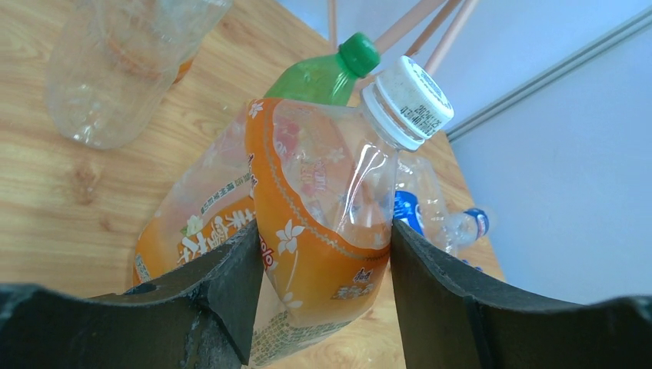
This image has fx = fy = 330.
Pixel (287, 65) lies at roughly 0.477 m from the camera.
From the lens, the orange label at (323, 273) is about 0.118 m away.
The range offset of pixel (11, 204) beyond pixel (391, 78) is 0.076 m.
From the viewpoint of this photo, the white cap at (407, 100) is 0.106 m away.
Straight-line distance, the orange label at (323, 273) to the white cap at (407, 100): 0.065 m.
The vector from pixel (228, 216) to pixel (287, 65) has a length of 0.378 m.
The image puts pixel (284, 154) at a depth of 0.127 m.
The range from the camera to pixel (94, 177) is 0.222 m.
